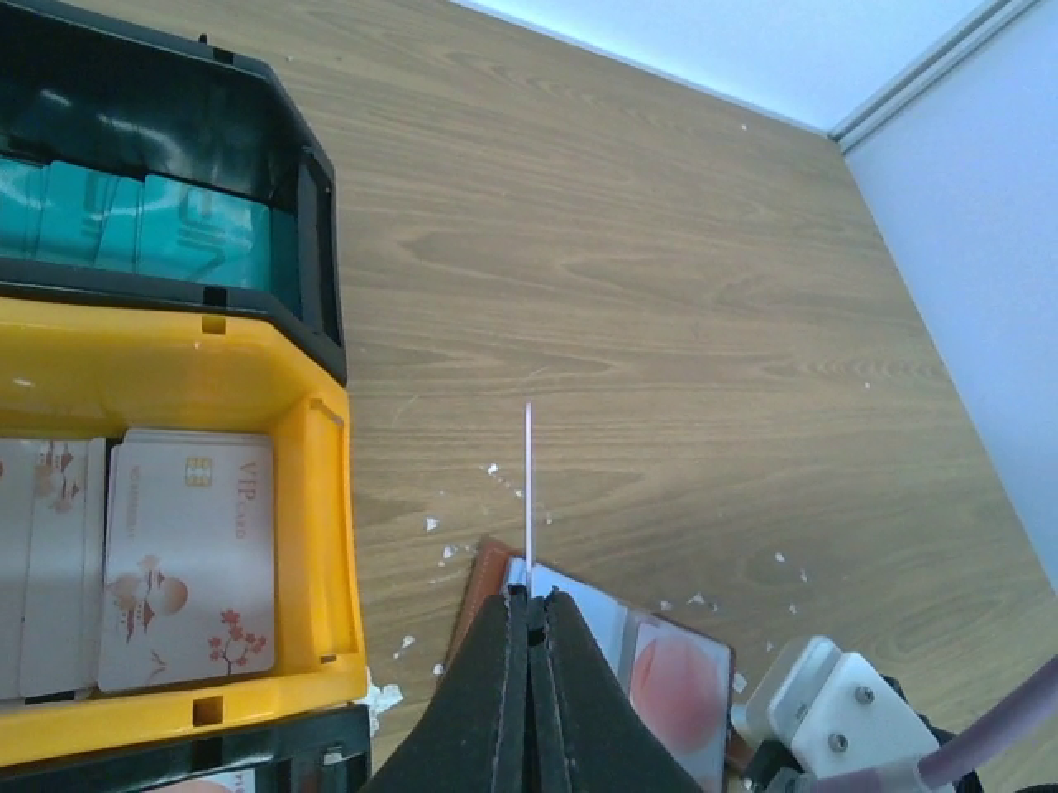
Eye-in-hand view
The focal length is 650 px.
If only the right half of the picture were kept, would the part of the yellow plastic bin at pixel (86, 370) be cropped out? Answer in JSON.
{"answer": "yes"}
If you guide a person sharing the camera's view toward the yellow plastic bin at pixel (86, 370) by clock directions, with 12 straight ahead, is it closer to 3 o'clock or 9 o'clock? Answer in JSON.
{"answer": "9 o'clock"}
